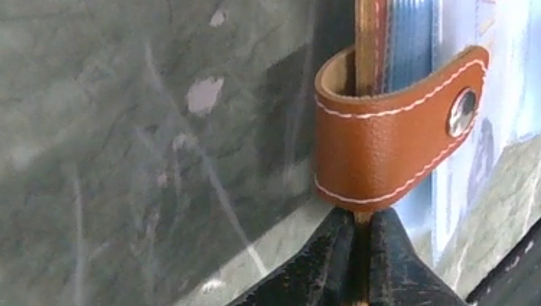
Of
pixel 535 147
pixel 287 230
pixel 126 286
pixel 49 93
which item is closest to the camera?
pixel 49 93

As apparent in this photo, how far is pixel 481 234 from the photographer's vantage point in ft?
0.73

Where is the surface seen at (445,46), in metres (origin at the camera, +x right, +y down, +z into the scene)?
(0.038, -0.023, 0.131)

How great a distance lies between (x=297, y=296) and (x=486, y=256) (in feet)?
0.53

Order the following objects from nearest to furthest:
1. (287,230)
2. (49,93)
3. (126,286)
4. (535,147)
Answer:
(49,93) → (126,286) → (287,230) → (535,147)

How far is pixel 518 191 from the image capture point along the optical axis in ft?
0.75

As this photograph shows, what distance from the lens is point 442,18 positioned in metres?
0.13

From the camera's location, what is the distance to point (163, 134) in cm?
12.7

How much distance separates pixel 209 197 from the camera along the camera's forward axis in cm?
13.9

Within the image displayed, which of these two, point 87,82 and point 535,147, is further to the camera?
point 535,147

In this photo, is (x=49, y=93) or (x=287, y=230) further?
(x=287, y=230)

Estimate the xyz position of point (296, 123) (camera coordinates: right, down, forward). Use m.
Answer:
(0.007, -0.007, 0.146)

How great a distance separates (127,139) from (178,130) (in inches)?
0.40

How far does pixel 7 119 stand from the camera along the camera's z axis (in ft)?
0.36

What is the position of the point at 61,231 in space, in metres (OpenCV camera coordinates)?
(-0.037, 0.014, 0.122)

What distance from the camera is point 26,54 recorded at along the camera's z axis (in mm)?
107

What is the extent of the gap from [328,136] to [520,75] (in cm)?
8.0

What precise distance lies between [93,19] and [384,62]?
0.176 feet

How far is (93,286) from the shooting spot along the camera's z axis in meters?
0.13

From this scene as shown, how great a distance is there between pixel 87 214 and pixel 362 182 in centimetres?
5.1

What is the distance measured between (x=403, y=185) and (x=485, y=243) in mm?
121

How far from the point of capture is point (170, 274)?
0.461 feet
